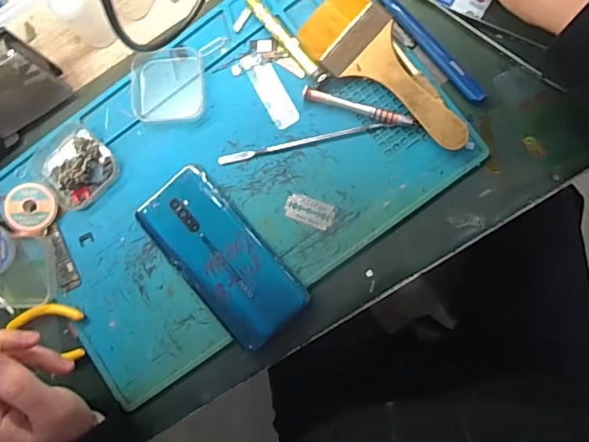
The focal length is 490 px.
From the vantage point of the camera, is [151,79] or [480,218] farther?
[151,79]

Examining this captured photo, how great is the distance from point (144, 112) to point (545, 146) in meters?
0.341

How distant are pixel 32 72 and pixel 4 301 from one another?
0.202 m

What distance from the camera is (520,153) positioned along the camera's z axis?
40.3 centimetres

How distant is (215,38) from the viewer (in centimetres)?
43.7

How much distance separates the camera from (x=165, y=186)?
430 millimetres

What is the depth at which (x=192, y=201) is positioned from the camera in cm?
42.5

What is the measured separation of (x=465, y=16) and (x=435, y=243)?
193 millimetres

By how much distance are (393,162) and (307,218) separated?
86mm

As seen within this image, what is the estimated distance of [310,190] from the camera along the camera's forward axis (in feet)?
1.379

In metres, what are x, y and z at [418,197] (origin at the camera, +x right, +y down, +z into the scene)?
(0.103, -0.020, 0.409)

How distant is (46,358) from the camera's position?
14.46 inches

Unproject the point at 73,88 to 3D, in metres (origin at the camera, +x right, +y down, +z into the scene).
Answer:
(-0.204, -0.122, 0.455)

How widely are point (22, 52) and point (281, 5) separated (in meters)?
0.215

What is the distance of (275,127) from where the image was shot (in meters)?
0.427

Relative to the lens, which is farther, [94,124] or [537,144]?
[94,124]

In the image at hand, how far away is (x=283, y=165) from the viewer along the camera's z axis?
424mm

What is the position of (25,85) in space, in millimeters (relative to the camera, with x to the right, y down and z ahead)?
(-224, -113, 411)

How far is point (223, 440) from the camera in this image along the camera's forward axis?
4.217 ft

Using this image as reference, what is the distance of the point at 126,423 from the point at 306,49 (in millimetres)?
354

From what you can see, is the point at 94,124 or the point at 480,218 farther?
the point at 94,124
